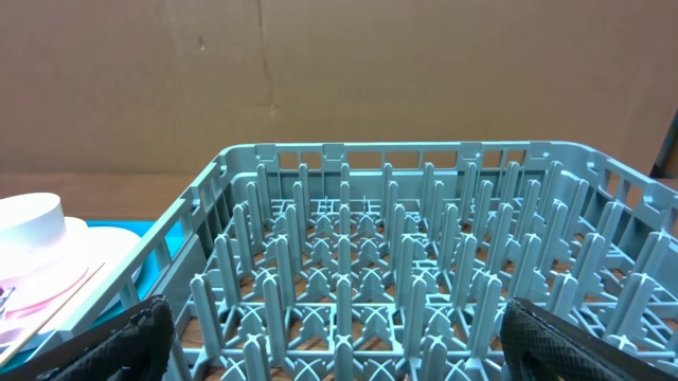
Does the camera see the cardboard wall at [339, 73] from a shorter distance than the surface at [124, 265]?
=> no
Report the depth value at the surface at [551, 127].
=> Depth: 56.5 cm.
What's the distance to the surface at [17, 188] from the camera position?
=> 62.3 cm from the camera.
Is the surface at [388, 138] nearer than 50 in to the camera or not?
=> yes
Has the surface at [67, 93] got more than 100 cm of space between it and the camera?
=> no
